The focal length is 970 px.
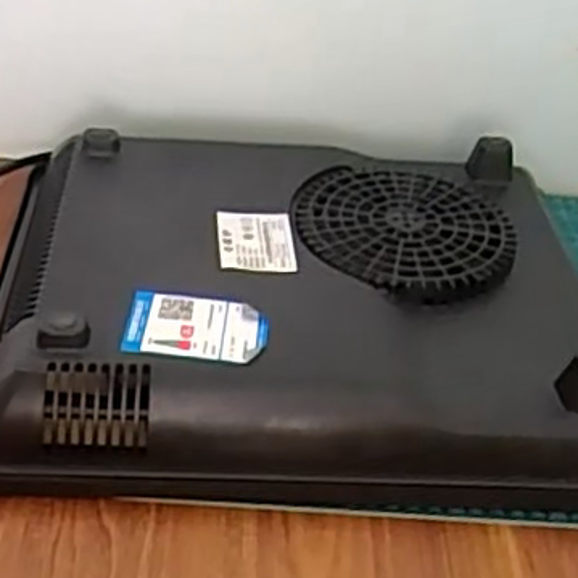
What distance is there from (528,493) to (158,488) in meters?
0.173

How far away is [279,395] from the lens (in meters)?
0.468

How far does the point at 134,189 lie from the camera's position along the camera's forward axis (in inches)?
22.45

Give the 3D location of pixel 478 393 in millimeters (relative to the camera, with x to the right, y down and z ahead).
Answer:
(91, 50, 473)

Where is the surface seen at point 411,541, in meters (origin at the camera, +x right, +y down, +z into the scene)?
(0.055, 0.115, 0.449)

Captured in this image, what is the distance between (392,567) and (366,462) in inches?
1.90

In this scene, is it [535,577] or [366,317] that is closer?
[535,577]

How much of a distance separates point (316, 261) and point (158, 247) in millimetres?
87

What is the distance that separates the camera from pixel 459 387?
47.5cm

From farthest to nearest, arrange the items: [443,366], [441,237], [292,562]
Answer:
[441,237]
[443,366]
[292,562]

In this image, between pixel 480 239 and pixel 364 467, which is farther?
pixel 480 239

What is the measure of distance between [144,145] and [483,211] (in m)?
0.215

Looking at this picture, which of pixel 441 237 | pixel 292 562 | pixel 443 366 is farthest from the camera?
pixel 441 237

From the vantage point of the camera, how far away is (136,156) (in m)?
0.600

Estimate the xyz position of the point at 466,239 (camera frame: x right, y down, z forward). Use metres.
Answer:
(0.099, -0.028, 0.546)

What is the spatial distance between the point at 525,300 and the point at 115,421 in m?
0.221

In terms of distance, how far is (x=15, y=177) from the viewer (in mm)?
623

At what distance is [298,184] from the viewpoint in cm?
57.4

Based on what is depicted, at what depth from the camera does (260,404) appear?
1.526 feet

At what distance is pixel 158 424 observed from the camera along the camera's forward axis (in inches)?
17.93

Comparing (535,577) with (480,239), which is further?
(480,239)

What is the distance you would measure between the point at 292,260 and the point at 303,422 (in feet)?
0.329

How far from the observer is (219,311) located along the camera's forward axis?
474mm
